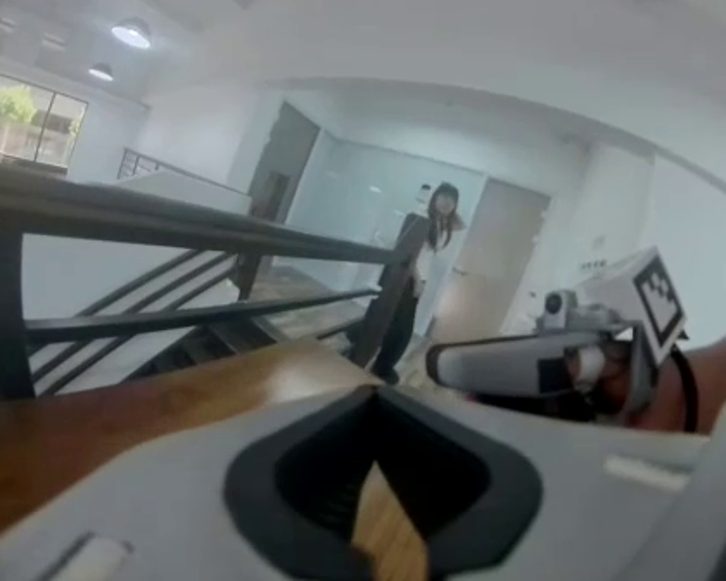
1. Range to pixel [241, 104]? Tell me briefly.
Pixel [241, 104] is at a depth of 2698 mm.
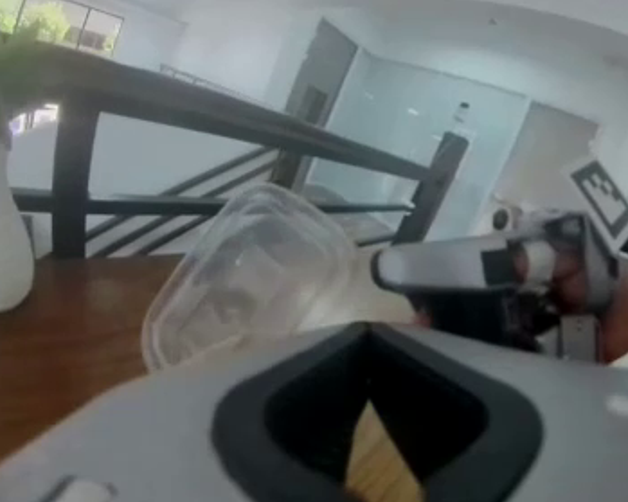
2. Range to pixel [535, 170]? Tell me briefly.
Pixel [535, 170] is at a depth of 2584 mm.
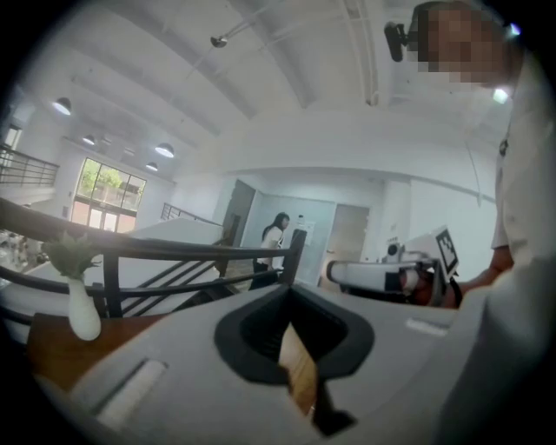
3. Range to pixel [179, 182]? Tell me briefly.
Pixel [179, 182] is at a depth of 4958 mm.
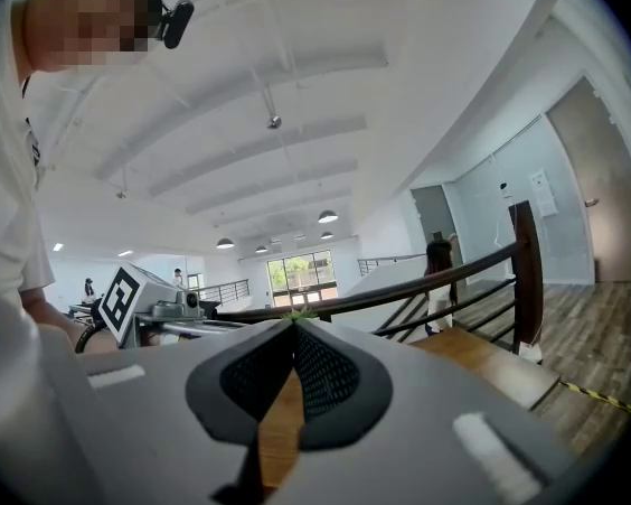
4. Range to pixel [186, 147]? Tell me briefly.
Pixel [186, 147] is at a depth of 2409 mm.
